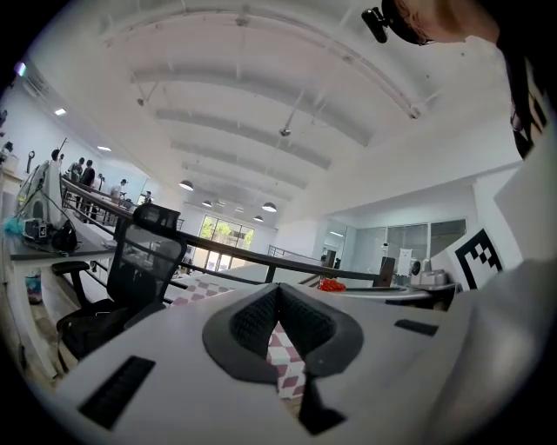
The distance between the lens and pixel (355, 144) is 2.56 m.
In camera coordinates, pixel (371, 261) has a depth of 3.53 m.
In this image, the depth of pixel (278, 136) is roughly 3.17 m.
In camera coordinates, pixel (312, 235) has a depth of 4.07 m.
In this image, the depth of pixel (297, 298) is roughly 0.08 m.
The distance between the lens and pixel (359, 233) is 4.25 m.
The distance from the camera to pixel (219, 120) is 2.87 m.
